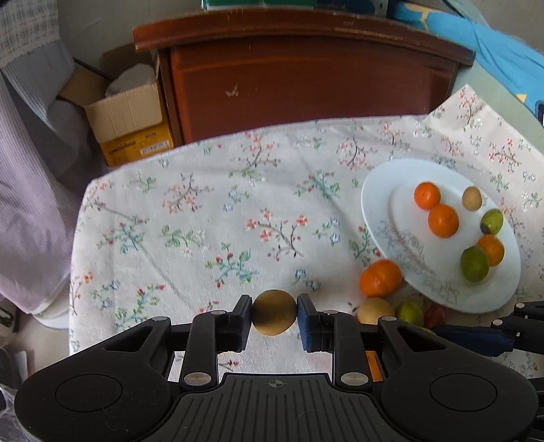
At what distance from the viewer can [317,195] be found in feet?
0.886

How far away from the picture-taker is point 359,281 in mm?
206

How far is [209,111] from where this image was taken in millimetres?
291

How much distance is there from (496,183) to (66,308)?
0.843 meters

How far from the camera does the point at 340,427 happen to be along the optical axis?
1.63 inches

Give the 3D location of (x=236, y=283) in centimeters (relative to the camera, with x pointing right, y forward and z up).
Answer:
(-2.9, 20.8, -4.9)

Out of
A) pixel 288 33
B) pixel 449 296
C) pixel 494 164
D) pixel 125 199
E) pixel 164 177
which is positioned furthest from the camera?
pixel 494 164

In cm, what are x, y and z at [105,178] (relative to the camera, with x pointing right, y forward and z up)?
(-20.1, 27.7, 5.4)

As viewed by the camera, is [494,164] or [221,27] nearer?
[221,27]

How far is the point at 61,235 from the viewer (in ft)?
1.171

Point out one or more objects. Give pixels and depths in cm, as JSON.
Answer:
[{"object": "dark wooden cabinet", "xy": [305, 82], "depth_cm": 29.9}, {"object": "flowered tablecloth", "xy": [204, 222], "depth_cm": 24.8}, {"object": "round brown fruit", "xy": [274, 315], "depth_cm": 13.9}, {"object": "open cardboard box", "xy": [129, 125], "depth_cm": 37.4}]

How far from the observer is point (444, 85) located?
0.349 m

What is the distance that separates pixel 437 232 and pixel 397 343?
20.0 centimetres

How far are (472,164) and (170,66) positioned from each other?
17.60 inches

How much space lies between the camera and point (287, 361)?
0.167 metres

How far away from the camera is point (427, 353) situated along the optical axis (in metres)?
0.061

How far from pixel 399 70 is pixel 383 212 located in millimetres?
234

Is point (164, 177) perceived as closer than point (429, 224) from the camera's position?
No
